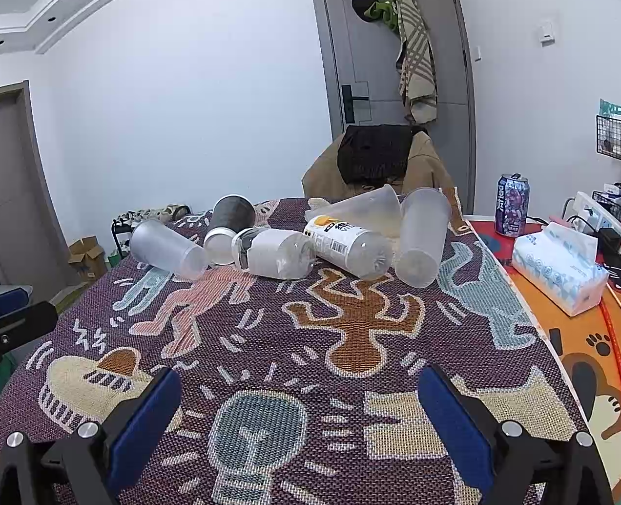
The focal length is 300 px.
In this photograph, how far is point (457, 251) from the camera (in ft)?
1.452

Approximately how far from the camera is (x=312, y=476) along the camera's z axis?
0.551 feet

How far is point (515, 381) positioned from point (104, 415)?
0.399 meters

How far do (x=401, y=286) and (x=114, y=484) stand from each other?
367 millimetres

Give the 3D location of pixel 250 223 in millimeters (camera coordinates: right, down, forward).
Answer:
(-110, -55, 548)

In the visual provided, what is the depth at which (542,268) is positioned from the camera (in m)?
0.316

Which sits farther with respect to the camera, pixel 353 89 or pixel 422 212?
pixel 353 89

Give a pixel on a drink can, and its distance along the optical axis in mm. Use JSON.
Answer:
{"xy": [512, 203], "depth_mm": 450}

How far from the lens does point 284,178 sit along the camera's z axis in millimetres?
1869

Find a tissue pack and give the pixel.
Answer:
[559, 267]

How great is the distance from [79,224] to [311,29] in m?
2.474

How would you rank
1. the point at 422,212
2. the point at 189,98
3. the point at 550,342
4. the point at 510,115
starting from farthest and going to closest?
the point at 189,98, the point at 510,115, the point at 422,212, the point at 550,342

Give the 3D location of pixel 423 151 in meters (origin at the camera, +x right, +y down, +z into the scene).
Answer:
(0.368, -0.334, 0.894)

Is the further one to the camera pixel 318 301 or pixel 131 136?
pixel 131 136

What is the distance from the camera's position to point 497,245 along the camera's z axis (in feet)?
1.506

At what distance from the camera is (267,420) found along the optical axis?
216mm

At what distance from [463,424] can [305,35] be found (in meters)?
1.937

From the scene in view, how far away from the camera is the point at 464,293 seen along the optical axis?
0.341m

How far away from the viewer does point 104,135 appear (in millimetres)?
1783
